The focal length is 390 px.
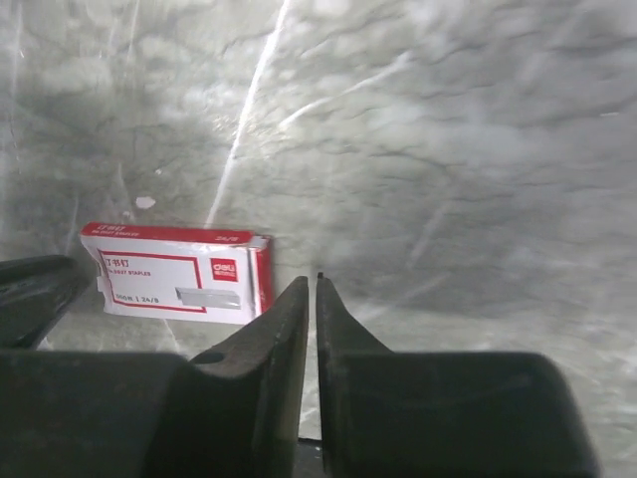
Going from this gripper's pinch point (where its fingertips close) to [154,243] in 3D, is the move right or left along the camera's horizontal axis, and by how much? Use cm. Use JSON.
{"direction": "left", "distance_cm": 6.0}

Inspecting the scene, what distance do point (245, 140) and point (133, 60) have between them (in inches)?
1.70

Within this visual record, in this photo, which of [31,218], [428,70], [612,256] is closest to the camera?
[428,70]

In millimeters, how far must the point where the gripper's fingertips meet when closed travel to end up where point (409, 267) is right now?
38

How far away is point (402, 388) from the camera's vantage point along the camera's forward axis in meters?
0.032

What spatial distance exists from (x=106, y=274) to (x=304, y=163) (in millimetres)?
94

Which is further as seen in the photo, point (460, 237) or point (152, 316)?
point (152, 316)

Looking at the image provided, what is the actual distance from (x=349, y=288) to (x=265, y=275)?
3.5cm

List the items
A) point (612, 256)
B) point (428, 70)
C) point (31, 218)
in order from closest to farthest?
point (428, 70) → point (612, 256) → point (31, 218)

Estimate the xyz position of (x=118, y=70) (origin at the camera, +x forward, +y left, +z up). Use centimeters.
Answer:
(12.8, 6.8, 5.5)

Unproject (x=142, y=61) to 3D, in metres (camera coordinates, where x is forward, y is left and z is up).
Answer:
(0.126, 0.059, 0.057)

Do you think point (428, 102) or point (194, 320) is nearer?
point (428, 102)

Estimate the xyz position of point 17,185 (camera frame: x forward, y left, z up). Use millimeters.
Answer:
(155, 124, 21)

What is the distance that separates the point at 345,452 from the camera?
0.030 m

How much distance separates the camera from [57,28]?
0.407ft

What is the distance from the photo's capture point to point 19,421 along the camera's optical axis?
31mm

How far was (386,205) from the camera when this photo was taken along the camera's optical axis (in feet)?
0.460

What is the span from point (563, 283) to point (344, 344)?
4.19 inches

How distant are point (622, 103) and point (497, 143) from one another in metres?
0.036

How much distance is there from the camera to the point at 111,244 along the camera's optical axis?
0.151 m

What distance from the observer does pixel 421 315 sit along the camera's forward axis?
162 millimetres

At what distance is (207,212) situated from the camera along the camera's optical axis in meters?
0.151

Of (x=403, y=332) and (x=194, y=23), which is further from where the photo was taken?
(x=403, y=332)

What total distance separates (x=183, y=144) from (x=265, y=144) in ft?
0.098

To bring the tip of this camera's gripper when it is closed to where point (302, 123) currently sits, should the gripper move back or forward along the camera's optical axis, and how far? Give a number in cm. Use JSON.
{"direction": "back", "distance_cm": 2.0}

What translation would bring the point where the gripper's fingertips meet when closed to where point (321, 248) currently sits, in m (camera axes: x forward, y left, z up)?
(0.003, -0.004, 0.014)

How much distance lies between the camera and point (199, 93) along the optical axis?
0.129m
